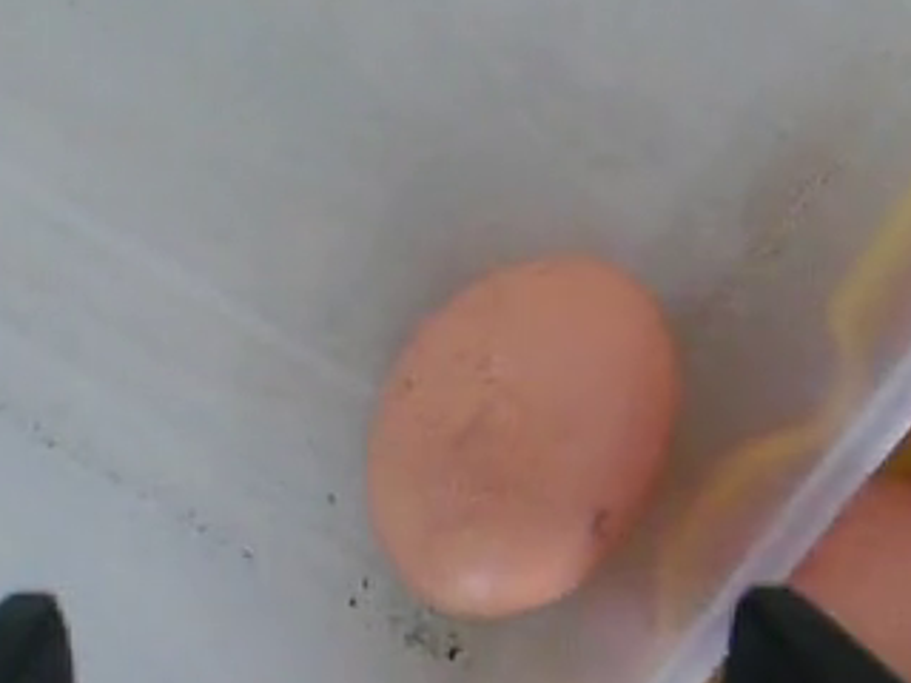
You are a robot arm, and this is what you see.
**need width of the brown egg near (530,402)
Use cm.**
3.9

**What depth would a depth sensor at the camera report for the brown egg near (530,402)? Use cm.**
18.7

